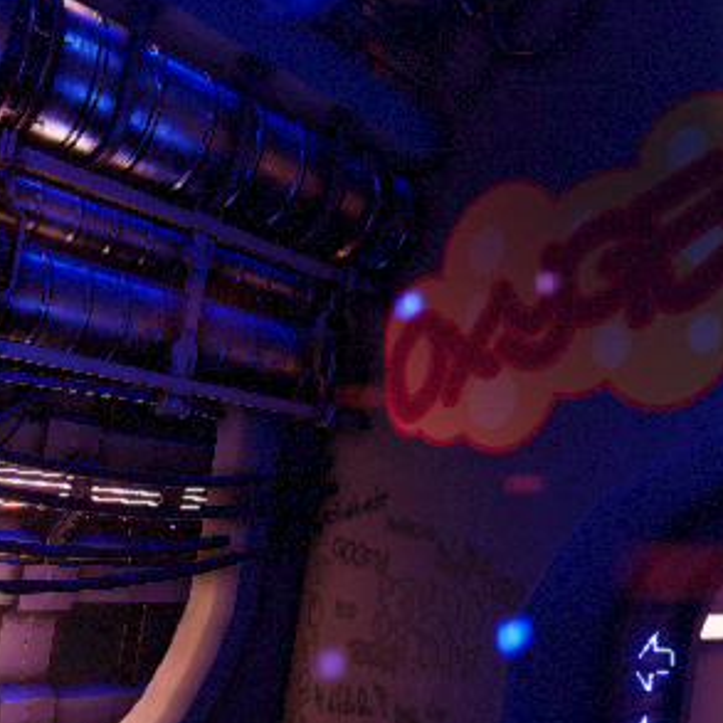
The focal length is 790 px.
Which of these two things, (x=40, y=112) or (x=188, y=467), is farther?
(x=188, y=467)

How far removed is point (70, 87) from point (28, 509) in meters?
7.17

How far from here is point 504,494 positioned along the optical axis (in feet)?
34.7

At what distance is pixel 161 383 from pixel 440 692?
5686 millimetres

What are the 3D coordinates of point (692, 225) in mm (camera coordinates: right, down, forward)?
(4023, -1607, 9351)

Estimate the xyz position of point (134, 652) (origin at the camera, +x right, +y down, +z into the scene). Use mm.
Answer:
(-4210, 5563, 14992)

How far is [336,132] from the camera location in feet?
39.1

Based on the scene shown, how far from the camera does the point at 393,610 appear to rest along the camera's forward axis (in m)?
11.7

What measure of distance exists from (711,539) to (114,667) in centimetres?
1126

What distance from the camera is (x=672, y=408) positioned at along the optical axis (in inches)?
354

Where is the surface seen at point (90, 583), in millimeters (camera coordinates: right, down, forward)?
(-3579, 3039, 10835)

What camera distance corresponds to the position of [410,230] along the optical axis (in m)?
13.0

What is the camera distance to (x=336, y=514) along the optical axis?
13.1 meters

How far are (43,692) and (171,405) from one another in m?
6.60

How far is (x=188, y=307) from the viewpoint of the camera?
10.9 metres

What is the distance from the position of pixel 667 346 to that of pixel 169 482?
23.3ft

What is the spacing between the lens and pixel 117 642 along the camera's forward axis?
15305 millimetres

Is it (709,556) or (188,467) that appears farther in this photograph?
(188,467)

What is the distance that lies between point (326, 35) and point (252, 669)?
13.5 metres

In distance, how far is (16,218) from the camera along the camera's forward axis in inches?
387

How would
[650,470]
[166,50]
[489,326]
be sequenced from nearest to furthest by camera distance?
[650,470]
[166,50]
[489,326]

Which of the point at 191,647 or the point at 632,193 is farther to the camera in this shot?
the point at 191,647

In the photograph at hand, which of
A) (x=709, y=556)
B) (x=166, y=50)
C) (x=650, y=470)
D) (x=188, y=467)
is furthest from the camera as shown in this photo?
(x=188, y=467)
